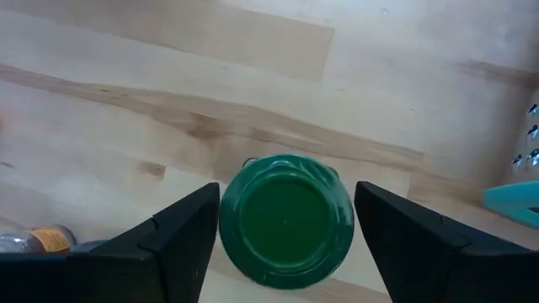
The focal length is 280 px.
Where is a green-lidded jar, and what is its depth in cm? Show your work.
Location: (287, 214)
Edges: (220, 221), (353, 221)
Size in pixels = 353 - 220 = 133 px
Actual size ≈ 4.4 cm
Distance = focal length × actual size / size in pixels = 280 × 4.4 / 133 = 9.3 cm
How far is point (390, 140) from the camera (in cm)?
19.5
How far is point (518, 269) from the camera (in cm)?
4.6
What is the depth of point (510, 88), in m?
0.192
